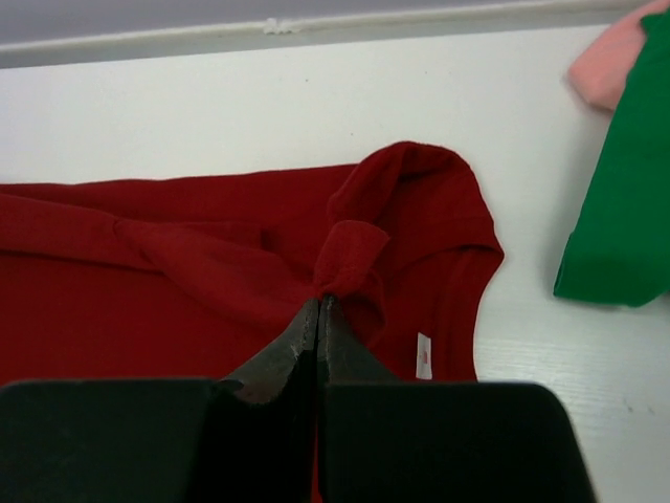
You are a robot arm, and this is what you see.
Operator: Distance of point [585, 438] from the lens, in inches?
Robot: About 8.8 inches.
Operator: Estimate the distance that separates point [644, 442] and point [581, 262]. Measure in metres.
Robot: About 0.100 metres.
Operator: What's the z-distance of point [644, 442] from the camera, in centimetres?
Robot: About 21.7 centimetres.
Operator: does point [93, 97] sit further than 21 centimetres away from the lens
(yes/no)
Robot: Yes.
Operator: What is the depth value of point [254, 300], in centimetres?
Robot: About 24.4 centimetres.
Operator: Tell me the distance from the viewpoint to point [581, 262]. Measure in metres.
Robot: About 0.221 metres.
